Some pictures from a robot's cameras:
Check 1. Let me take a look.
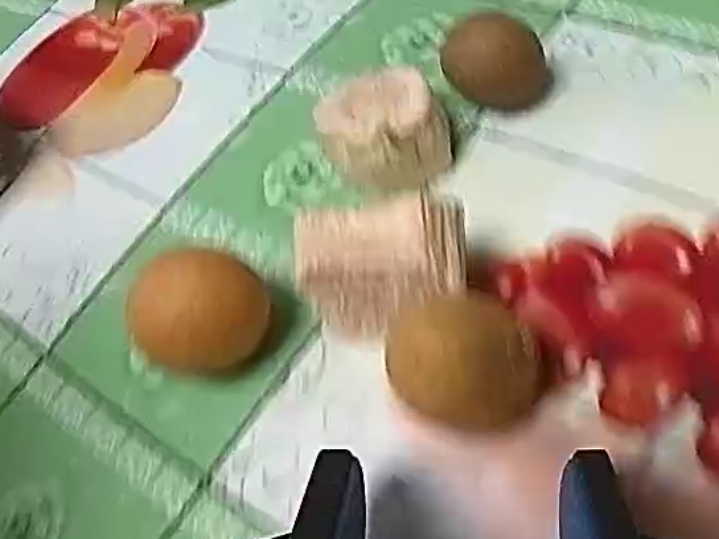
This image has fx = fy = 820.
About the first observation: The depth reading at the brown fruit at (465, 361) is 126 mm.
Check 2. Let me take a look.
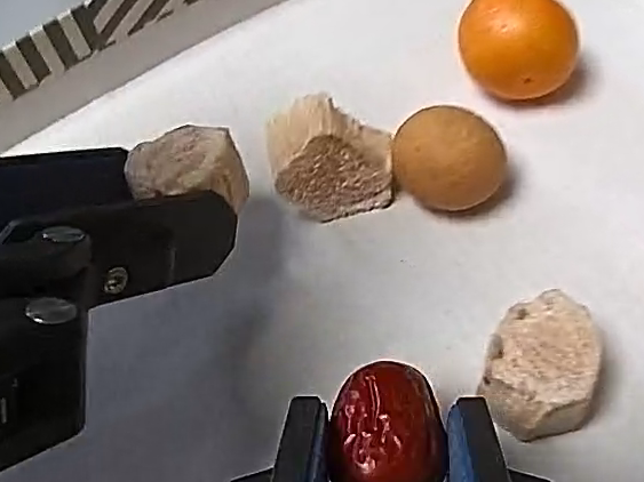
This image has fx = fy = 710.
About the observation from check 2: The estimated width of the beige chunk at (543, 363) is 24 mm.
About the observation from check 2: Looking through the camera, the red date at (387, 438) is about 116 mm away.
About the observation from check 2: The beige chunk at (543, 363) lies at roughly 136 mm from the camera.
